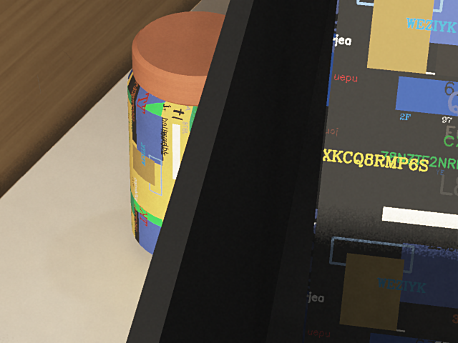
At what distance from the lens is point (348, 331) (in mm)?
494

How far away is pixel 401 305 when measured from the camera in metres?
0.490

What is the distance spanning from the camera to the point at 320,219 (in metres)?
0.489

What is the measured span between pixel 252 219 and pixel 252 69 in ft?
0.233

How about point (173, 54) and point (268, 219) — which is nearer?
point (268, 219)

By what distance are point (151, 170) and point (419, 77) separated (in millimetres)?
156

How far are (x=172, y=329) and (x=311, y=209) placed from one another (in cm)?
36.6

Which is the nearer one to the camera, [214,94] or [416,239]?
[214,94]

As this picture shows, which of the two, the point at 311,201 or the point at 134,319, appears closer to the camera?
the point at 134,319

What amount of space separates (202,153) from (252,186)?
0.383 ft

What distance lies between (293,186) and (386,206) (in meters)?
0.174

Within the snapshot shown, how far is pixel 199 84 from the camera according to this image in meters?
0.561

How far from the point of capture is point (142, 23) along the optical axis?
1041 millimetres

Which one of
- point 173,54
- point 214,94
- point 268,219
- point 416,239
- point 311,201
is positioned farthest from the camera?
point 311,201

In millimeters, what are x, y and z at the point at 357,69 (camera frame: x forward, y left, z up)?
(480, -45, 36)

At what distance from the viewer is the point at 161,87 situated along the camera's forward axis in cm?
56.6

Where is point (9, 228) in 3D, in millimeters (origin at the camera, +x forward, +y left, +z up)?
(645, 103, -27)

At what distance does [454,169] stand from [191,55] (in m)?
0.141

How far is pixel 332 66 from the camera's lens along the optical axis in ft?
1.577

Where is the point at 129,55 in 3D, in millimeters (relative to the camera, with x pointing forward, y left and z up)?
(1037, 75, 88)

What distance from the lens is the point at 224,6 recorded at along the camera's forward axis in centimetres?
81.0

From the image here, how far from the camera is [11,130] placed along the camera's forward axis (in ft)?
2.971

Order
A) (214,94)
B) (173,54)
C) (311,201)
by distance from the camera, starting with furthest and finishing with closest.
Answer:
(311,201)
(173,54)
(214,94)
